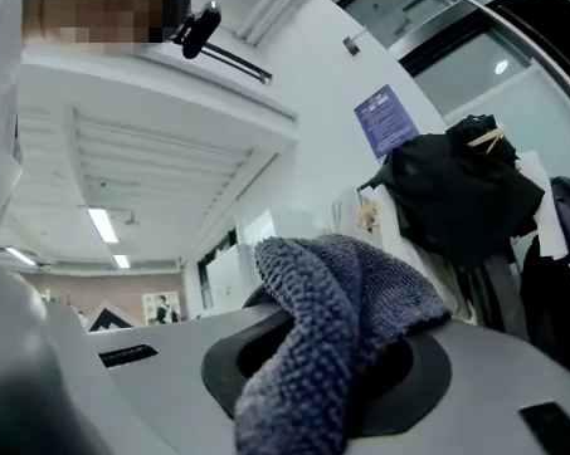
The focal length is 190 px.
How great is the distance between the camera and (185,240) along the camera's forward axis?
4.40 metres

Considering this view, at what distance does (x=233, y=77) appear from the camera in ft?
4.12

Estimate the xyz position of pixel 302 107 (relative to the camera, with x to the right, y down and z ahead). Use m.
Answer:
(0.124, -1.131, 1.588)

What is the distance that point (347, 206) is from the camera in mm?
867

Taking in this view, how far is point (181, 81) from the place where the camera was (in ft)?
3.54

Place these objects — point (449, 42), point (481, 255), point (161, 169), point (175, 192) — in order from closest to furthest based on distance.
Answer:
point (481, 255)
point (449, 42)
point (161, 169)
point (175, 192)

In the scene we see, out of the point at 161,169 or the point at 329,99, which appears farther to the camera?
the point at 161,169

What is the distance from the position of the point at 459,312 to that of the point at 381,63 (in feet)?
5.18

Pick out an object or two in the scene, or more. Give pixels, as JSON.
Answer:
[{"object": "cloth", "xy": [320, 337]}]

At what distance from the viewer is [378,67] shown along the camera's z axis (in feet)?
3.06

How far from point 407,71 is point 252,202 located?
2099 millimetres

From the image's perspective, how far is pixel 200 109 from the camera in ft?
3.85

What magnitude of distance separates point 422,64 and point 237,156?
6.869ft

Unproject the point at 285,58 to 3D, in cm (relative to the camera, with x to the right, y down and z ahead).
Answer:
(-11.7, -215.4, 192.8)

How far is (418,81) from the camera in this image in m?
1.04

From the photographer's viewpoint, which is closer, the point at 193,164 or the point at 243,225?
the point at 193,164

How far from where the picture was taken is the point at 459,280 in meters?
0.58

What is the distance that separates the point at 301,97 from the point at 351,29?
81.4 centimetres
